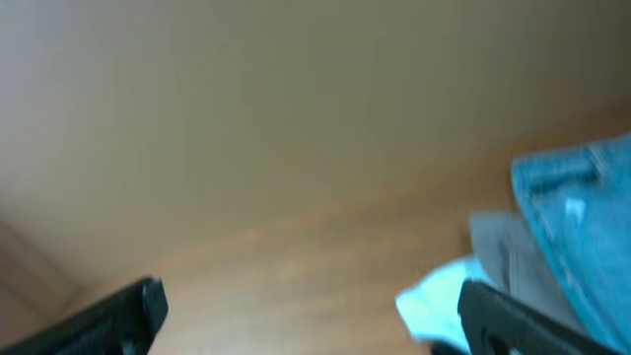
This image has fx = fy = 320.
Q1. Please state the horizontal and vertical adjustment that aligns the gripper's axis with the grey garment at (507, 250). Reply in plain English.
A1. The sideways and vertical offset from the gripper's axis to the grey garment at (507, 250) is 22.6 centimeters right and 16.2 centimeters down.

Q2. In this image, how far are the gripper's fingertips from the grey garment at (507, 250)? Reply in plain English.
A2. Distance from the claw tips to the grey garment at (507, 250) is estimated at 36.2 centimeters.

